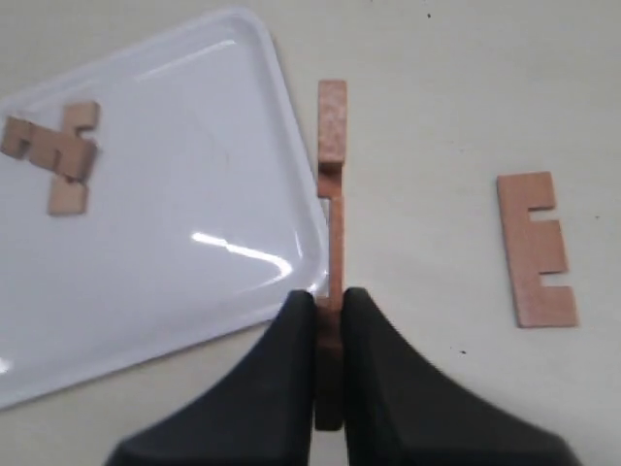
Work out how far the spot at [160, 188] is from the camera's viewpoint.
11.8 in
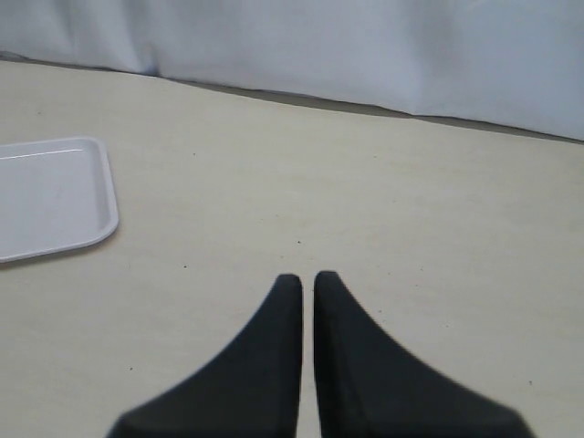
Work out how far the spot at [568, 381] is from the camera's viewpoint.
12.4 in
